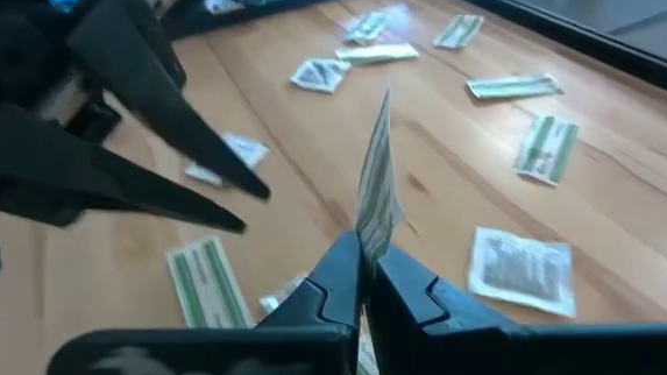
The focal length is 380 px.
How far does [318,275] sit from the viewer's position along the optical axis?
0.077 metres

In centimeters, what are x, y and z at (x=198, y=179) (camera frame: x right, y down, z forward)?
(-10.8, -0.6, 30.4)

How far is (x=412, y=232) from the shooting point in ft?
0.841

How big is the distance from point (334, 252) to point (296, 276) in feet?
0.506

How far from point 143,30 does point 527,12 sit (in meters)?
0.472

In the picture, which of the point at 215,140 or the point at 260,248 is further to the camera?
the point at 260,248

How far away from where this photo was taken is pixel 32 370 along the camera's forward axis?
0.667 feet

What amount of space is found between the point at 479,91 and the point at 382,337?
337 mm

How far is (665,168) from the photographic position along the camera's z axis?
286mm

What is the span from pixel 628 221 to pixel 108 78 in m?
0.306

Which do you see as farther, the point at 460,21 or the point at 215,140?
the point at 460,21

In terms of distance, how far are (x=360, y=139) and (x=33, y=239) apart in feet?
0.844

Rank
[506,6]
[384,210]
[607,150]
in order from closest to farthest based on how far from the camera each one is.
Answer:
[384,210] → [607,150] → [506,6]

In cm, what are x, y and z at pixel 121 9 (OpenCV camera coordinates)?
(-6.7, -5.6, 11.8)

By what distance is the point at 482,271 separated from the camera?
0.232 meters

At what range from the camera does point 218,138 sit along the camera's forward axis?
125mm

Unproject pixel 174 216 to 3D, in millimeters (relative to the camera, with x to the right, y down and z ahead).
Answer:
(-53, 9, 125)

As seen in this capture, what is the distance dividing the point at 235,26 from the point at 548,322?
1.604 ft

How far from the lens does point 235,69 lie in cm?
42.6

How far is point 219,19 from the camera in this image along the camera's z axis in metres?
0.499

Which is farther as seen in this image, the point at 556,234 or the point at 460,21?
the point at 460,21

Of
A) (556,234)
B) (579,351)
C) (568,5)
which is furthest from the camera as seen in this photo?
(568,5)

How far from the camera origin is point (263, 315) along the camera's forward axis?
0.220 m
